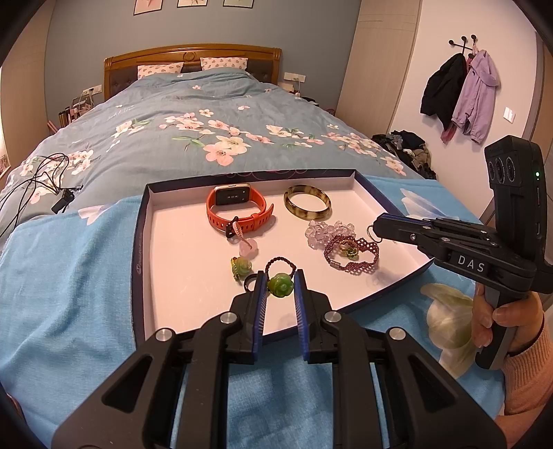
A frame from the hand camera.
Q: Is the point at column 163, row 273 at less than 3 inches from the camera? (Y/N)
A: N
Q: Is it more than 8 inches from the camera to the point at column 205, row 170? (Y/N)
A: Y
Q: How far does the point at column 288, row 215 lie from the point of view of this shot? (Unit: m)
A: around 0.25 metres
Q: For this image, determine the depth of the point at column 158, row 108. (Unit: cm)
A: around 66 centimetres
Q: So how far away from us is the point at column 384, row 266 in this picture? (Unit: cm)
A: around 21 centimetres
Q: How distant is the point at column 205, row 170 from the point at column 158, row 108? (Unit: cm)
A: around 54 centimetres
